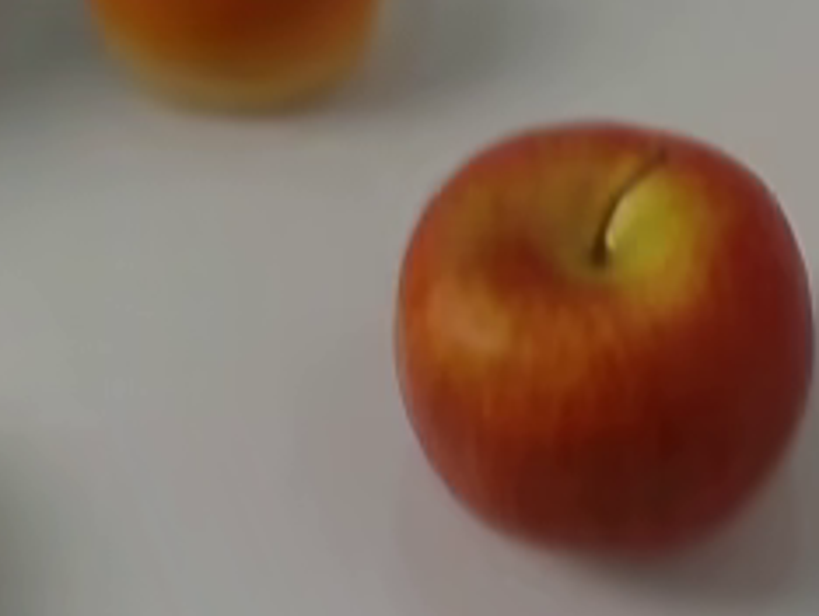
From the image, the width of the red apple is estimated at 0.07 metres.
